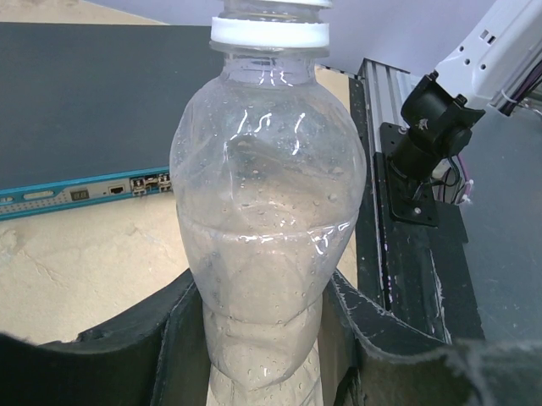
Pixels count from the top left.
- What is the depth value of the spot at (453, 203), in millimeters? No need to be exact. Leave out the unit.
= 525
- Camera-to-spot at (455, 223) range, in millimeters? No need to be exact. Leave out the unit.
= 500
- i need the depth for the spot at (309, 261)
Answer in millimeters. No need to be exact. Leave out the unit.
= 93
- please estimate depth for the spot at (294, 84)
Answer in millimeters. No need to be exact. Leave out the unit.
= 92
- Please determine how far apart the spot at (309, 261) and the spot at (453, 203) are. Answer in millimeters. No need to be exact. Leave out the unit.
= 503
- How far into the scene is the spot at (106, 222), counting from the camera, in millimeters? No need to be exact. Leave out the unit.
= 395
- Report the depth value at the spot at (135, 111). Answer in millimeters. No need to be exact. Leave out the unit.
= 444
